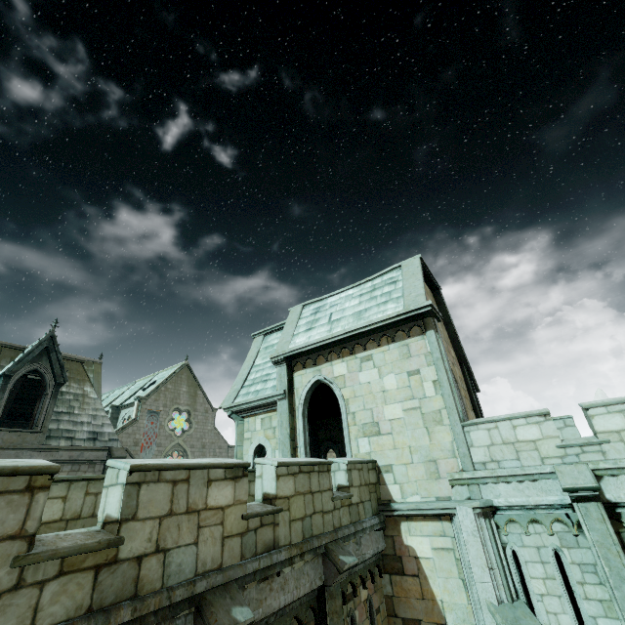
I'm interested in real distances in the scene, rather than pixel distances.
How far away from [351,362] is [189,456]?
123ft

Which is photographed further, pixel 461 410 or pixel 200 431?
pixel 200 431

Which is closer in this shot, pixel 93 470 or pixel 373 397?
pixel 373 397

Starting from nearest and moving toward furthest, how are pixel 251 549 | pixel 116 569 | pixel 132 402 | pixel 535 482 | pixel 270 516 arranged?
pixel 116 569 < pixel 251 549 < pixel 270 516 < pixel 535 482 < pixel 132 402

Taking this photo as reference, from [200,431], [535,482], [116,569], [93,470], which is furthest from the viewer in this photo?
[200,431]

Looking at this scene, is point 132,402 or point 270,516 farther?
point 132,402

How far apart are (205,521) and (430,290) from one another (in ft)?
42.7

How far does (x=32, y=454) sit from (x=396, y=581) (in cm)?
1898

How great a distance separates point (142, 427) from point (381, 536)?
119ft

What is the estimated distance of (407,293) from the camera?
1123cm

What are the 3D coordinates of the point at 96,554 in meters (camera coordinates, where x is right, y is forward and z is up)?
(-2.47, 3.56, -2.76)

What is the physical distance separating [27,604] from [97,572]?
0.61m

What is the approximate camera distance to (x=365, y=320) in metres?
11.5

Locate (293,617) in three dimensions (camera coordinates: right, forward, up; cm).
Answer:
(-35, 575, -561)

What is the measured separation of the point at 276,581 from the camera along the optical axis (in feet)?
17.9

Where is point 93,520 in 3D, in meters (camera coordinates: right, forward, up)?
(-4.45, 6.34, -4.21)

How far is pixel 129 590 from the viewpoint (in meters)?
3.71

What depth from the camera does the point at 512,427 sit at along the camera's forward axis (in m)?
8.40

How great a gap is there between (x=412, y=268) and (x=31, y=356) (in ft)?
68.8

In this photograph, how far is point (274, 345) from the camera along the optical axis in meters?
16.3

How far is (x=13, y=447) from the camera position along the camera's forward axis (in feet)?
52.4

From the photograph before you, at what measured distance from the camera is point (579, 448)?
7520 mm

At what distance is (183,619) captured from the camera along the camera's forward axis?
4074 millimetres
